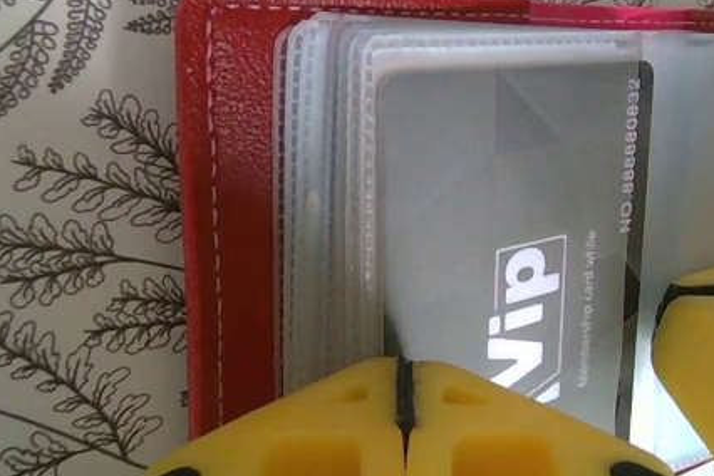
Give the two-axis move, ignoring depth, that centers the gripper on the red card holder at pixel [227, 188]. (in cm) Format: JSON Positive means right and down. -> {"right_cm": -2.3, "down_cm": -3.1}
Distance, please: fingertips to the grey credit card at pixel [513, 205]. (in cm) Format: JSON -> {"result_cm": 3.2}
